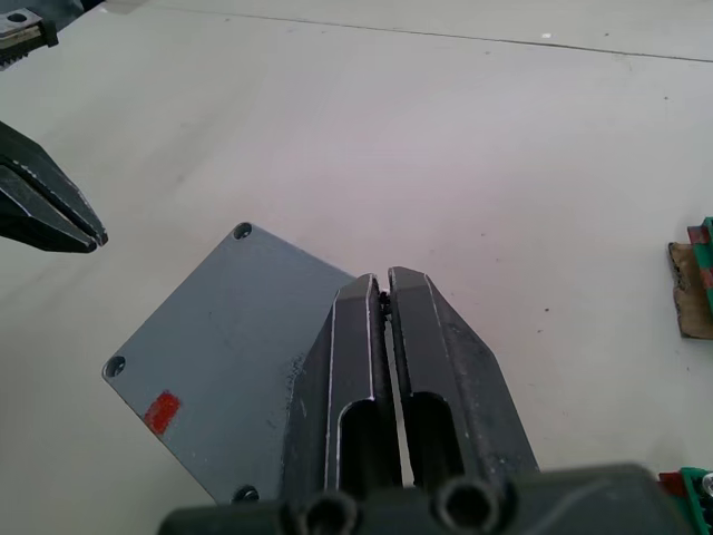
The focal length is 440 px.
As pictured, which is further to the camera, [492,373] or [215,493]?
[215,493]

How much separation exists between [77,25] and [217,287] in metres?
0.454

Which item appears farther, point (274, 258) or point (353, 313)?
point (274, 258)

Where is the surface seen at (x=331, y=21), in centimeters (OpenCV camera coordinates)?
(-2.1, -19.3, 34.2)

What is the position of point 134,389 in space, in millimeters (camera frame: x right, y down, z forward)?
(-64, 35, 123)

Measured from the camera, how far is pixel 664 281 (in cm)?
16.8

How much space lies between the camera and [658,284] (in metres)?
0.167

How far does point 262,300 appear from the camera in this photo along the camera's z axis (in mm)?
133

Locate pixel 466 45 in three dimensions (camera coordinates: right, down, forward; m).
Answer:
(0.072, -0.146, 0.285)

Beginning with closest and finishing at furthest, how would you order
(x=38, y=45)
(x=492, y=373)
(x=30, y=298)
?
(x=492, y=373), (x=38, y=45), (x=30, y=298)

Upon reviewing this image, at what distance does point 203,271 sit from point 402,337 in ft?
0.307

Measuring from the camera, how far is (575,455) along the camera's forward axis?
0.139 m

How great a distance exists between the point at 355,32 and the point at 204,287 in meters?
0.262

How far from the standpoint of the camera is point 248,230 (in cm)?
15.2

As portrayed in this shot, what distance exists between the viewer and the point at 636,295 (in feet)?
0.545

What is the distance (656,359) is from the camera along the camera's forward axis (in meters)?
0.151

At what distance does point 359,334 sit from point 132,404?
0.277ft

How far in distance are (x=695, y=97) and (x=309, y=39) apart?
0.253m

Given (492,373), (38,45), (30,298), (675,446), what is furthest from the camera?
(30,298)

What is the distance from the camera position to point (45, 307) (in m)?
0.223

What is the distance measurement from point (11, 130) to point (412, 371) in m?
0.151

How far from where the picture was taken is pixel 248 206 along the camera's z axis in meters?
0.234

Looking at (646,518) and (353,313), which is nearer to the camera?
(646,518)
